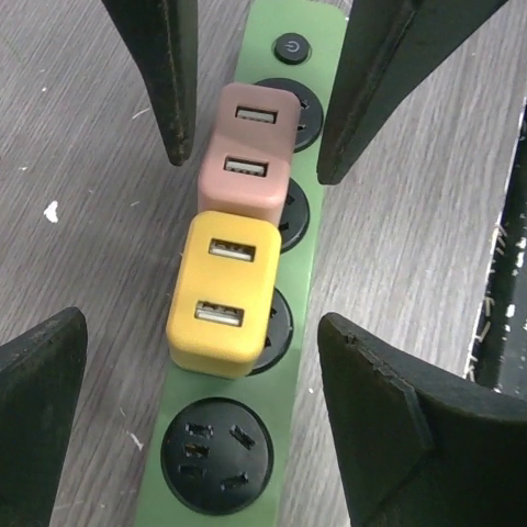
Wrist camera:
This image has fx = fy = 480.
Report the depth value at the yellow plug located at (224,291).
The yellow plug located at (224,291) sits about 0.123 m away.
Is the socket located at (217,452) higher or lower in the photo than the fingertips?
The socket located at (217,452) is lower in the photo.
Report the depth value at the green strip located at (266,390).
The green strip located at (266,390) sits about 0.162 m away.
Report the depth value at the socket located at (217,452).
The socket located at (217,452) sits about 0.153 m away.
